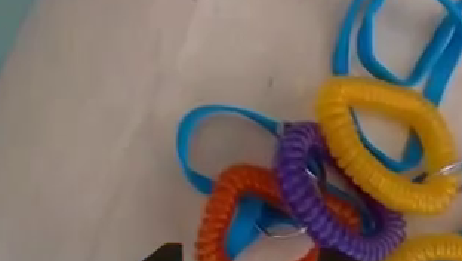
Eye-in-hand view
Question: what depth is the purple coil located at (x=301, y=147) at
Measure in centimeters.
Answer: 15.6 cm

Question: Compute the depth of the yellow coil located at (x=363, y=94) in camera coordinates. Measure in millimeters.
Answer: 163 mm

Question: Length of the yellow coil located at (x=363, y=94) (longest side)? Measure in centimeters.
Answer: 5.8 cm

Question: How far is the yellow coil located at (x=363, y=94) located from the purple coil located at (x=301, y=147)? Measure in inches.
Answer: 1.2 in

